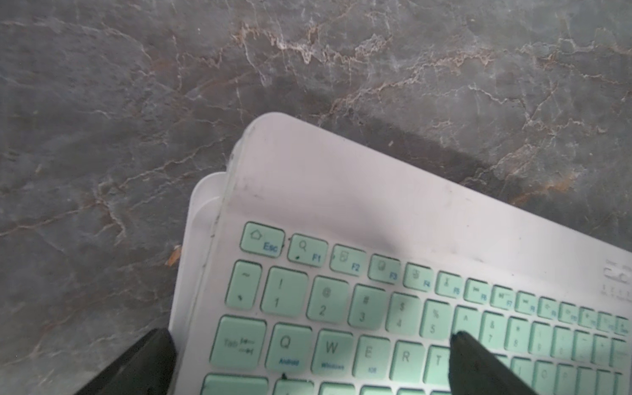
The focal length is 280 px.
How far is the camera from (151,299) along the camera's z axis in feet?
0.379

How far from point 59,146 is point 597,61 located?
14.28 inches

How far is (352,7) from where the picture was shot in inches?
5.92

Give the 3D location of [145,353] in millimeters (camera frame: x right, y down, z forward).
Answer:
(-50, 42, 82)

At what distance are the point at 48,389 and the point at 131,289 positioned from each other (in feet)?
0.132

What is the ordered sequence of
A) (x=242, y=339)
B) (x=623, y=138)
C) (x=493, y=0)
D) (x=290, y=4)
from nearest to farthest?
(x=242, y=339) < (x=290, y=4) < (x=493, y=0) < (x=623, y=138)

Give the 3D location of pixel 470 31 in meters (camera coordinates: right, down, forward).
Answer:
(0.099, -0.100, 0.182)

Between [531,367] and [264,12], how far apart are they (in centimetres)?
19.9

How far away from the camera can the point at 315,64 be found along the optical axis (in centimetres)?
14.2

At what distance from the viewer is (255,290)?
9.1 centimetres

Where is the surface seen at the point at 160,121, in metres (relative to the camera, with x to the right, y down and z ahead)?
(-0.065, -0.030, 0.116)

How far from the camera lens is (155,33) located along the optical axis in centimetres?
11.5

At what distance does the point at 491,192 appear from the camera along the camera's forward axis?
0.188m

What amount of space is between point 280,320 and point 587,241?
0.165 meters

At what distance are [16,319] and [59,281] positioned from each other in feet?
0.055

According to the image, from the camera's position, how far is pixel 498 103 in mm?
191

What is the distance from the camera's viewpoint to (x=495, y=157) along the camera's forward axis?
0.621 feet

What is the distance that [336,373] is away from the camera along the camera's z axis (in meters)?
0.100

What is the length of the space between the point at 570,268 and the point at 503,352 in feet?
0.190

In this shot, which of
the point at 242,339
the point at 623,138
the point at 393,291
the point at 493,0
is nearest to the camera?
the point at 242,339

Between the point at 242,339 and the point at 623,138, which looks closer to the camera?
the point at 242,339

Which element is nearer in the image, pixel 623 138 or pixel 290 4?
pixel 290 4

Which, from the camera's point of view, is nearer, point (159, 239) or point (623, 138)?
point (159, 239)
